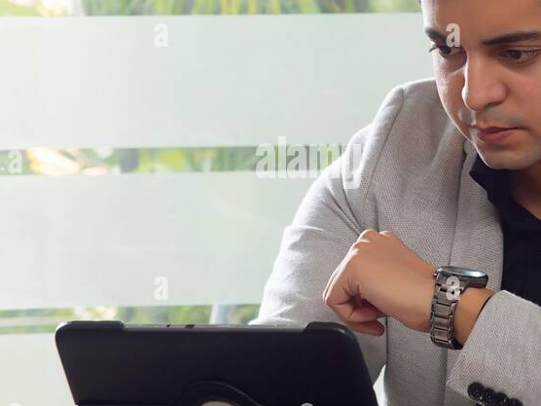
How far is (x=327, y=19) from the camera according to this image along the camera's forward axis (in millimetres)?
3323

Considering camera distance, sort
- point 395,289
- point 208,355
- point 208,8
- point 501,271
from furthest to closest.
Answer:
1. point 208,8
2. point 501,271
3. point 395,289
4. point 208,355

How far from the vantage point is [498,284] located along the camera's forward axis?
5.90 feet

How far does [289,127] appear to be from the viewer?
10.8ft

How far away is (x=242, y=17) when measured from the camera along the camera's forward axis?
10.9 feet

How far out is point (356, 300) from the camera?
1571 millimetres

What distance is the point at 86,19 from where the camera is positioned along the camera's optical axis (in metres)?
3.30

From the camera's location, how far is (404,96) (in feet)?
6.68

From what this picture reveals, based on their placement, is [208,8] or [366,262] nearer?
[366,262]

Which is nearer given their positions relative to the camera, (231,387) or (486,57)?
(231,387)

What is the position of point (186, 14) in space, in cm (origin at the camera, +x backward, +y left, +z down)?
(-330, 23, -52)

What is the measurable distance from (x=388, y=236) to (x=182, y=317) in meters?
1.82

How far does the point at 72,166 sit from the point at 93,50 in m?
0.32

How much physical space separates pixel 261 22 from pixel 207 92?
0.80 ft

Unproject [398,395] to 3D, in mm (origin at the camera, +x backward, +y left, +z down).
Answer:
(-1852, -197, 297)

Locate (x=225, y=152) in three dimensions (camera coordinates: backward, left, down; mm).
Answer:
(-3295, 123, -138)

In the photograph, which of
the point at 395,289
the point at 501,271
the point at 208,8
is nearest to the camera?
the point at 395,289

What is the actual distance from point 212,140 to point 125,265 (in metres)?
0.42

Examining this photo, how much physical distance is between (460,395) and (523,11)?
0.56 metres

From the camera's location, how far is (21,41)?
3.30 metres

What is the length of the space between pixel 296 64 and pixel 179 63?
32 cm

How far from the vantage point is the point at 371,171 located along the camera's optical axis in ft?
6.32
